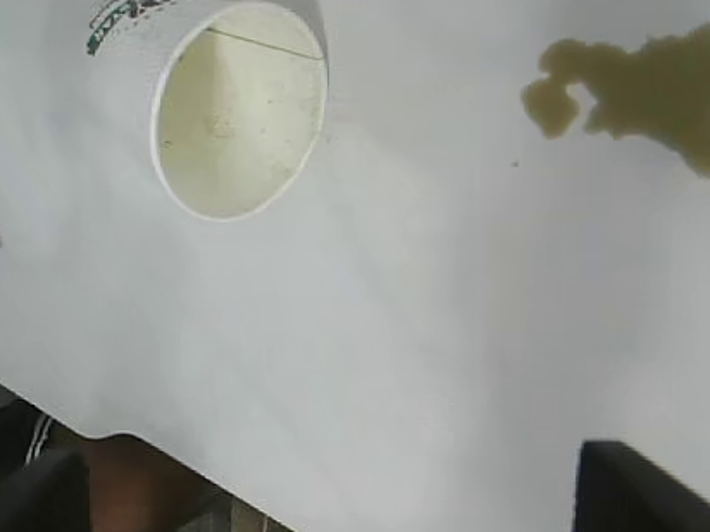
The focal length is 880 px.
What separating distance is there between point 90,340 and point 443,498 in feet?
0.730

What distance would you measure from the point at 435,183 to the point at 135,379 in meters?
0.211

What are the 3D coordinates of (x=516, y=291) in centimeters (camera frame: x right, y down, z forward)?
(5.8, 0.9, 32.1)

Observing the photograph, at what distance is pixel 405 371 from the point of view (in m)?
0.355

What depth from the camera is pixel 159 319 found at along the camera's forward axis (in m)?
0.439

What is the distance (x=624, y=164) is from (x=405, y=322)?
4.19 inches

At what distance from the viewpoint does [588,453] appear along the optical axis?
0.116 metres

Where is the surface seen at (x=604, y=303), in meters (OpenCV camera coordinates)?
(0.083, 0.013, 0.301)

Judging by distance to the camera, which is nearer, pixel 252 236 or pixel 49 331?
pixel 252 236

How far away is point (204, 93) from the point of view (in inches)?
15.41

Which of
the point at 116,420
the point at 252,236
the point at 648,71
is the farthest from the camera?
the point at 116,420

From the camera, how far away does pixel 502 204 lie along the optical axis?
31.8 cm

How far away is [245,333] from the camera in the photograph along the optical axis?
404mm

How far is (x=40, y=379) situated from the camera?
0.508m

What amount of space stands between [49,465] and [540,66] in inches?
9.17

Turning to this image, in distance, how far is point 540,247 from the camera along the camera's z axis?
312 mm

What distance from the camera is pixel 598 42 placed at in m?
0.285

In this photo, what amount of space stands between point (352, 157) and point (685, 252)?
0.132m

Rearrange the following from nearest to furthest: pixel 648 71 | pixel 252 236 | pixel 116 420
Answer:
1. pixel 648 71
2. pixel 252 236
3. pixel 116 420

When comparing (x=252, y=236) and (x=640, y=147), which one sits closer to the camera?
(x=640, y=147)

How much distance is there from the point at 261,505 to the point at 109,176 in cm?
18.0

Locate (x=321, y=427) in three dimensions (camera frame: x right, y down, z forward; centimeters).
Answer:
(-1.5, 7.1, 38.6)

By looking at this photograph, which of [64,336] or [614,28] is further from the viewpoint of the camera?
[64,336]
